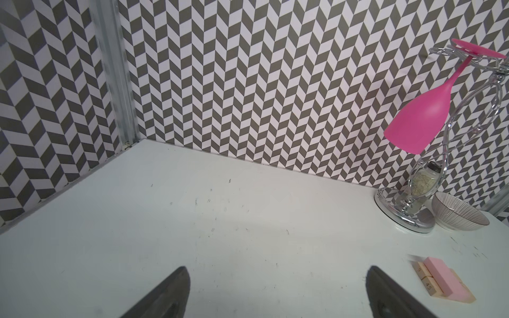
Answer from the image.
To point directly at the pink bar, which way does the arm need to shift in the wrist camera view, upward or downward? Down
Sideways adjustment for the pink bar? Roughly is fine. 289mm to the right
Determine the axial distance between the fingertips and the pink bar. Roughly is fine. 110mm
